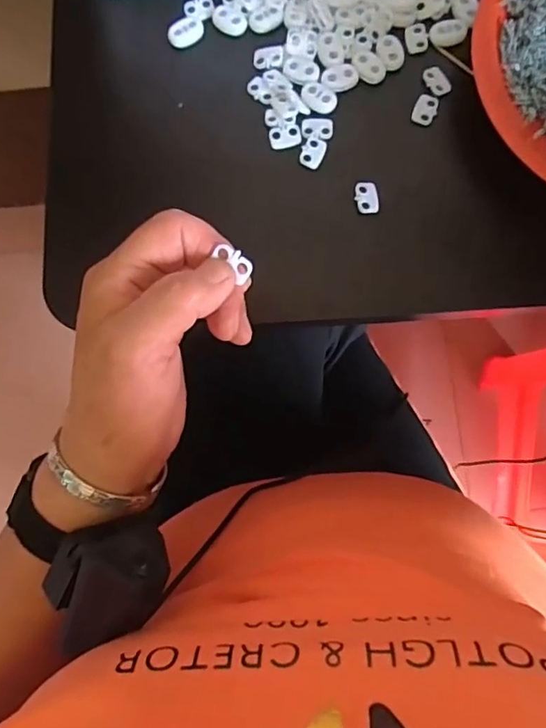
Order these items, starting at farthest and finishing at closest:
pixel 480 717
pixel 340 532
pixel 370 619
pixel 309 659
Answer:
1. pixel 340 532
2. pixel 370 619
3. pixel 309 659
4. pixel 480 717

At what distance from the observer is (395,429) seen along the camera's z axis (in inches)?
19.41

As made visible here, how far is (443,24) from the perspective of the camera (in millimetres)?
324

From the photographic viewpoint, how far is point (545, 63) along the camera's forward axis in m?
0.310

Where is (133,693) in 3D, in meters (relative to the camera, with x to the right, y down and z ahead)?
(-0.049, 0.116, 0.189)

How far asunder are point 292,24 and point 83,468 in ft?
0.947

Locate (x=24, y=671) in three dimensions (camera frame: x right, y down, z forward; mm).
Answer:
(-113, 141, 245)

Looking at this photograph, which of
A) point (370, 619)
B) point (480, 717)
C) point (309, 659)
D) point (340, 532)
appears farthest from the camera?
point (340, 532)

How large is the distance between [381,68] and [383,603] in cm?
29.5

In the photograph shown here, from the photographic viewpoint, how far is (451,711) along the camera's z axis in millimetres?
176

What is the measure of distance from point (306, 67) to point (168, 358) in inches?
8.57

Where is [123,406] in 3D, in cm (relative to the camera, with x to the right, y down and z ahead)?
(-5.8, 1.7, 20.9)

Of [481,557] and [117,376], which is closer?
[117,376]

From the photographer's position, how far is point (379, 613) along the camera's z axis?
0.221 m

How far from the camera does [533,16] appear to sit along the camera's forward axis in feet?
1.005

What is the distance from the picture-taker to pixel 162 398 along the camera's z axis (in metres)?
0.218

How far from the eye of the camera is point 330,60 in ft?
1.066

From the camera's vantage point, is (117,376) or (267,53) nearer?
(117,376)

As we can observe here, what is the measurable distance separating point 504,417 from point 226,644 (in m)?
0.814

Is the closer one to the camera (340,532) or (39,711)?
(39,711)

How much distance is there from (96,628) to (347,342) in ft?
1.135

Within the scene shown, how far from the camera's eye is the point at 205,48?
34.0cm

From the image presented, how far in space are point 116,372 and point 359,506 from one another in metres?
0.205
